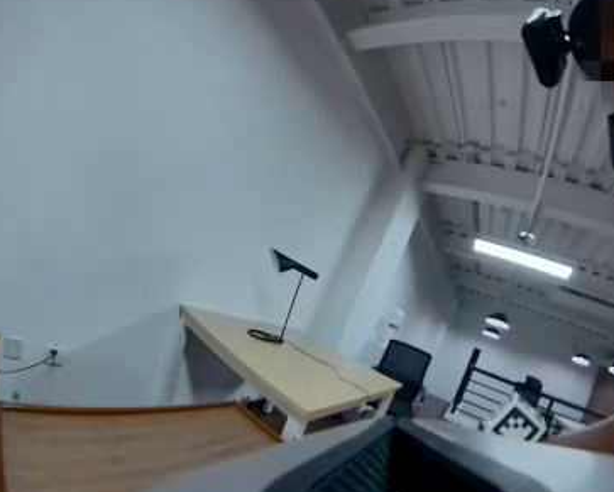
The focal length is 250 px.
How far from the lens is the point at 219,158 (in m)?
1.317

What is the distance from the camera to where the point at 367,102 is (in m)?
1.837

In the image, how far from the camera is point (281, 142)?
1.553m

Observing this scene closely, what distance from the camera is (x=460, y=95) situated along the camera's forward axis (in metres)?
1.699

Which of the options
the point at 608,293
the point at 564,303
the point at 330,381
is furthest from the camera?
the point at 564,303

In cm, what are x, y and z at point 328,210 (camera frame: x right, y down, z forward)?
(16.1, -27.2, 196.4)

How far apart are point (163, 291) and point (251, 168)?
0.779m

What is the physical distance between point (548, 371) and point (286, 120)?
18.132ft

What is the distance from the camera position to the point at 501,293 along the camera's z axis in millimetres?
3828

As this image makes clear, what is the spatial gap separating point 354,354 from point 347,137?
188.7 cm

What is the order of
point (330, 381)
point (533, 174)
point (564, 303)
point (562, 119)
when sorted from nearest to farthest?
point (330, 381) → point (562, 119) → point (533, 174) → point (564, 303)

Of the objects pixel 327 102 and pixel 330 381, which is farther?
pixel 327 102

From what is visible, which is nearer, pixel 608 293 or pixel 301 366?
pixel 301 366

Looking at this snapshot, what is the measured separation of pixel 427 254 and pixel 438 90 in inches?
99.88

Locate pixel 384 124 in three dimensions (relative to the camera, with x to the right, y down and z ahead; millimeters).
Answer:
(595, -1032, 2012)

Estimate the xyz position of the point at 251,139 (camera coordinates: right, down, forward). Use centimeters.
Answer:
(-31.3, -57.8, 141.6)

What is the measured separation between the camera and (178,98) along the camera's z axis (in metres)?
1.114

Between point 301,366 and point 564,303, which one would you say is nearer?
point 301,366

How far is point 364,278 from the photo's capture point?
210.7 centimetres

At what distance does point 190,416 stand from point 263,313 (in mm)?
1139

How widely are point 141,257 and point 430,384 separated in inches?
196.71

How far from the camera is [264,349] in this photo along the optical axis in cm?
110.9

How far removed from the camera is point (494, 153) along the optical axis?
193.9cm
